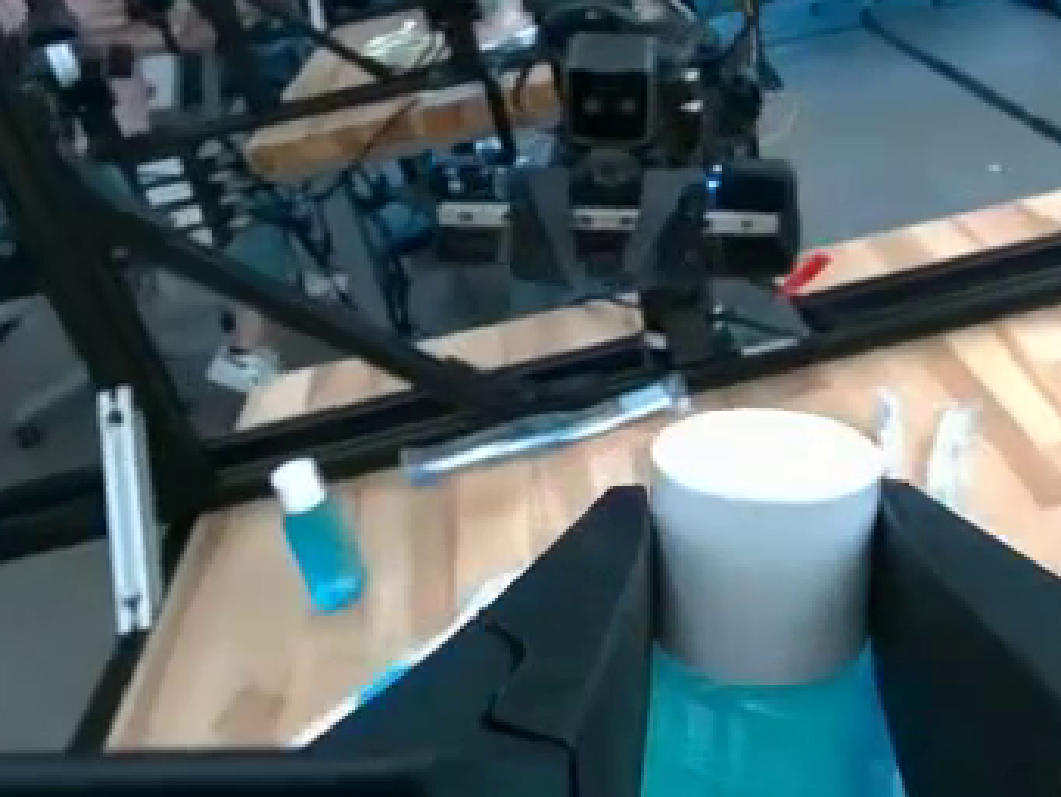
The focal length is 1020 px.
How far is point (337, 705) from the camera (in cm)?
52.1
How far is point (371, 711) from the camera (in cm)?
6.2
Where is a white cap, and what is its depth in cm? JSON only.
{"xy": [763, 496], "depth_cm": 9.4}
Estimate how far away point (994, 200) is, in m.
2.901
